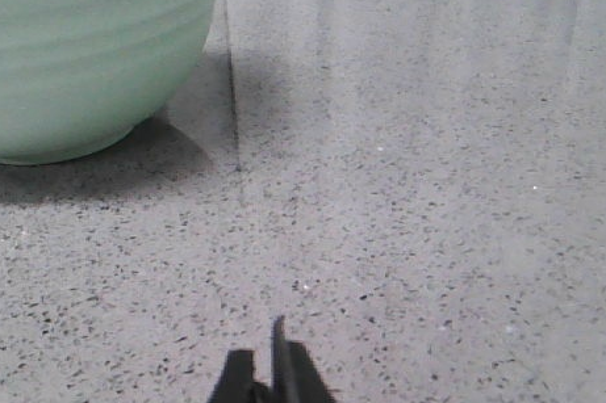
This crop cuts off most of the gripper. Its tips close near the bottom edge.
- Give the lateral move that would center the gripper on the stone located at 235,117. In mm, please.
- About 16 mm to the left, I think.
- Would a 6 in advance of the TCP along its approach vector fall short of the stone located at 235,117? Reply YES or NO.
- YES.
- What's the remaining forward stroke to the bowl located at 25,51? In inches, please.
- 5.5 in ahead.
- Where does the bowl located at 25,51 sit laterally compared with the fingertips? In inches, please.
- Best guess: 3.4 in to the left.
